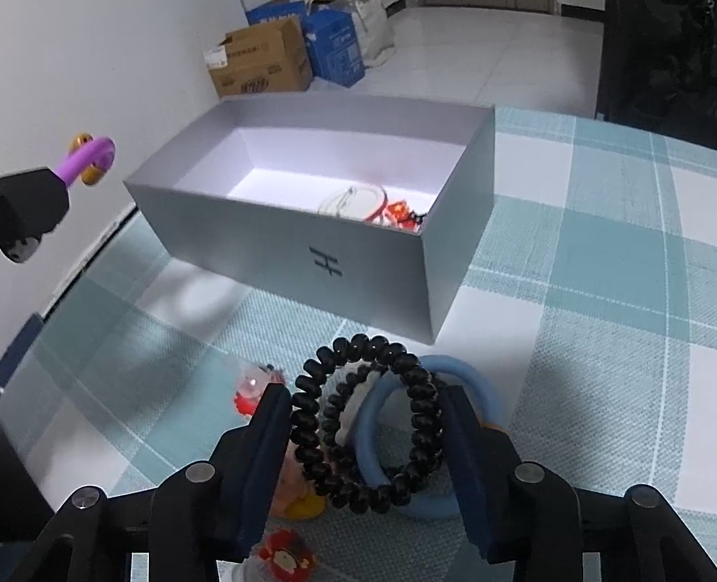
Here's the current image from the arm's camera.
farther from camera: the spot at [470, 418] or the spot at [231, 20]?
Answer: spot at [231, 20]
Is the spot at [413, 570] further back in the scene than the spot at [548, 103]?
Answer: Nope
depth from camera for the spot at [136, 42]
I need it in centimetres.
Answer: 82.5
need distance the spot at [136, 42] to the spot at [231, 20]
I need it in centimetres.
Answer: 37.4
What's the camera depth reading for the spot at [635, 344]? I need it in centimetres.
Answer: 14.2
